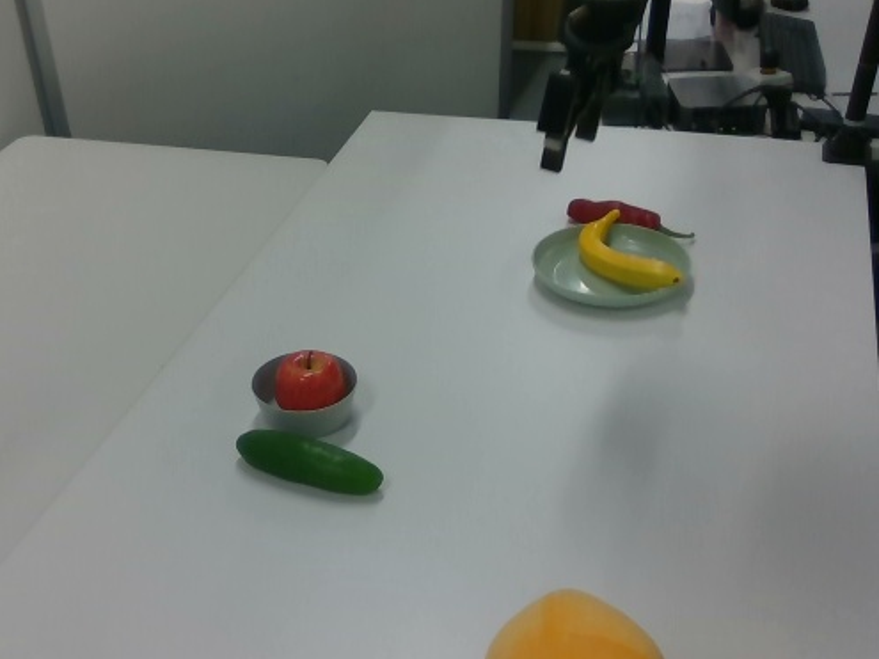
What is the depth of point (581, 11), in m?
1.005
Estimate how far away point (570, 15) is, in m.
1.016
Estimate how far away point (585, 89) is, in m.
1.049
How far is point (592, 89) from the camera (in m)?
1.047
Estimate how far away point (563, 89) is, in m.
1.018
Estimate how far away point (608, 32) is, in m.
1.006
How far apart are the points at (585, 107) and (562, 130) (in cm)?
4.1
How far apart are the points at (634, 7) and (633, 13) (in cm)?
0.6
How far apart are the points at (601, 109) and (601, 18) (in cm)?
13.9
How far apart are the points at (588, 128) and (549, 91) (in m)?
0.135
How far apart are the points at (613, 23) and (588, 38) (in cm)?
2.5
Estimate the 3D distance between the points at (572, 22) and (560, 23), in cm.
2.1
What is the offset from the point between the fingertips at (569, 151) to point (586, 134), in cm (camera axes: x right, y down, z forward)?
2.5, -2.5, 2.6
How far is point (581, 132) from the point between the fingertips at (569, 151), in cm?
4.4
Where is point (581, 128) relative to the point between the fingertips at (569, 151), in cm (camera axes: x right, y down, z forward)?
1.9, -3.1, 2.6
